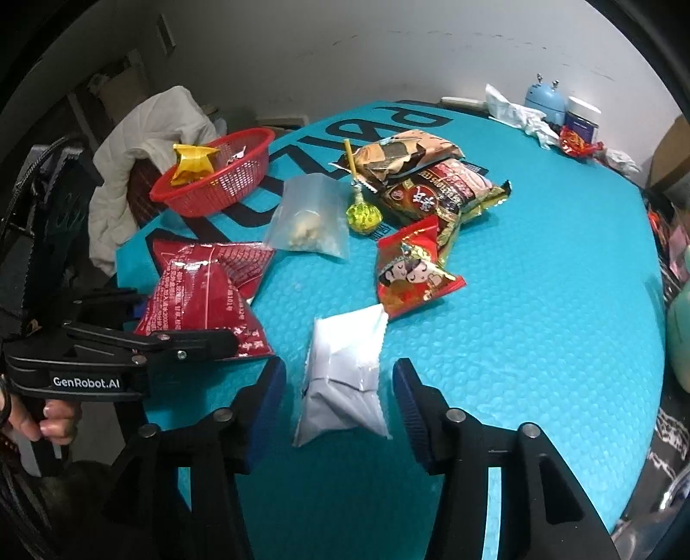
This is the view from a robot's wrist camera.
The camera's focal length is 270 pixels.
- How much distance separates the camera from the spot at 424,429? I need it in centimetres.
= 7.2
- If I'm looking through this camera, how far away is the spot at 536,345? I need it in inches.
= 5.0
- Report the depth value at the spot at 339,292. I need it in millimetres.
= 181
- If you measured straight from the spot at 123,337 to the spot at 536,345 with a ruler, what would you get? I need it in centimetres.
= 22.5
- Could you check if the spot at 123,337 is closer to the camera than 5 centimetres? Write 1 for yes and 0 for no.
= 0
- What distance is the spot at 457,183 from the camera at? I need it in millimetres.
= 163
